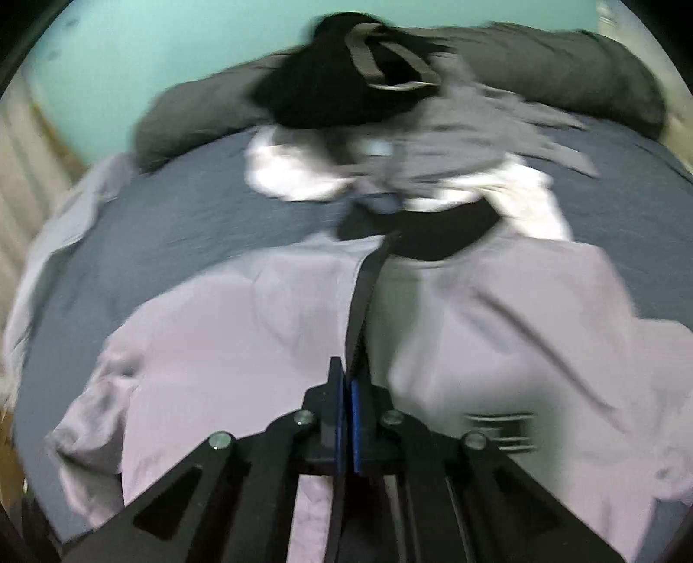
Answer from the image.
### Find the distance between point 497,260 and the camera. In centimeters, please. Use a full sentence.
The camera sees point 497,260 at a depth of 16.0 cm.

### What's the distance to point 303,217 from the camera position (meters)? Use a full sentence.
The estimated depth of point 303,217 from the camera is 0.316 m.

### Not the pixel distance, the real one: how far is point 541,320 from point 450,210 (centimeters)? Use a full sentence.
Point 450,210 lies at a distance from point 541,320 of about 14.3 cm.

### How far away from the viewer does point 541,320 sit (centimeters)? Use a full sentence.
Point 541,320 has a depth from the camera of 12.8 cm.

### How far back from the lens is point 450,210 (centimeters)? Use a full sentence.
The estimated depth of point 450,210 from the camera is 23.2 cm.

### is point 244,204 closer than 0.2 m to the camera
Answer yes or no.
no

